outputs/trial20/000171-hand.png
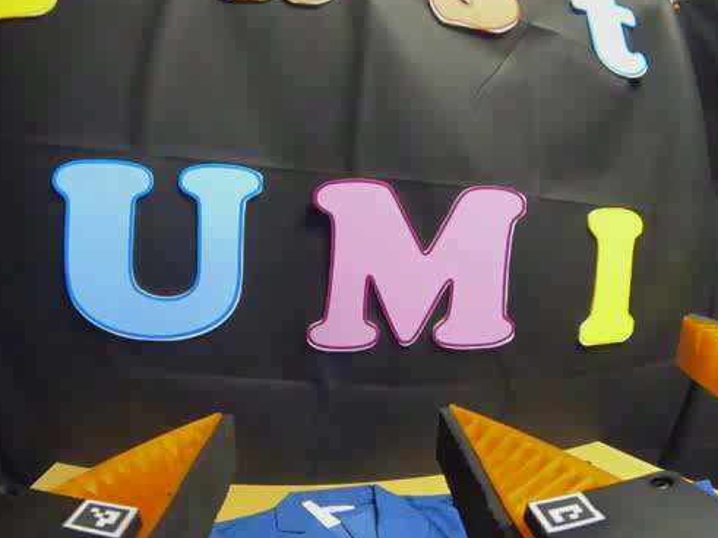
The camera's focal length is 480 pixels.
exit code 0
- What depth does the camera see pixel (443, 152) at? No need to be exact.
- 75 cm
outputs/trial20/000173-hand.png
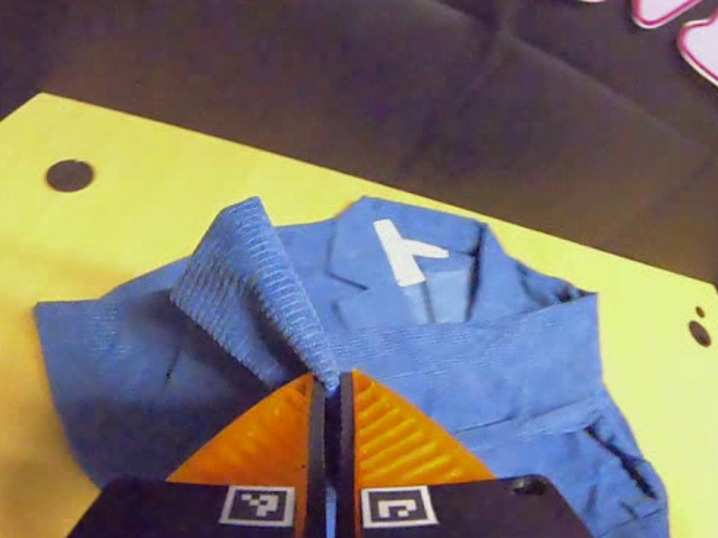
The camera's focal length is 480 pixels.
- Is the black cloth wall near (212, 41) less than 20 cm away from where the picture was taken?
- no
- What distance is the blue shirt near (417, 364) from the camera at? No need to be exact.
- 36 cm
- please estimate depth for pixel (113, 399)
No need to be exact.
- 27 cm
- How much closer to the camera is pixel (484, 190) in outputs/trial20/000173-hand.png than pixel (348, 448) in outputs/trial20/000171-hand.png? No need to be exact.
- 23 cm
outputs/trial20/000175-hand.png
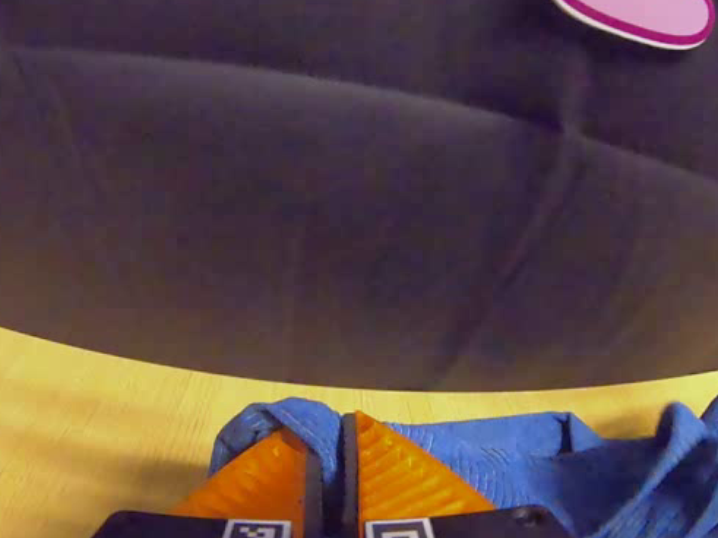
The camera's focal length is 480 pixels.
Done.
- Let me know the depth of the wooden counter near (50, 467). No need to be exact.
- 23 cm
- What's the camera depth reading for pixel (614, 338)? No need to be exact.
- 32 cm
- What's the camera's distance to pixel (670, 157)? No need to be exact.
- 23 cm
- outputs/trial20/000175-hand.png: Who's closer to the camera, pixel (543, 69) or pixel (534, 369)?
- pixel (543, 69)
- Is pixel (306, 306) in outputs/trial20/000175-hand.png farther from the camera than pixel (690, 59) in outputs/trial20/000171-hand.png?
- no
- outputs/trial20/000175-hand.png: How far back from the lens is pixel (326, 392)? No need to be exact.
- 34 cm
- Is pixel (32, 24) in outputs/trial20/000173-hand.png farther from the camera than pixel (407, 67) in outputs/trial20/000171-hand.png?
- no
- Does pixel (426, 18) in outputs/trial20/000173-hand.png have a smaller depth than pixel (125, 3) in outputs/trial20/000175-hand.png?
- no
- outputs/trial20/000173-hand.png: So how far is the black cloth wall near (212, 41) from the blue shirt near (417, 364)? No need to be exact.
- 41 cm
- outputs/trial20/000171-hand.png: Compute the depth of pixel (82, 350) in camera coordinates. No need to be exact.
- 68 cm
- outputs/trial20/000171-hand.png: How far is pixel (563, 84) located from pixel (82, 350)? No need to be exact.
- 103 cm
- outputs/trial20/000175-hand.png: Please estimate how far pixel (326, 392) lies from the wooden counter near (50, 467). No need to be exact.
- 21 cm
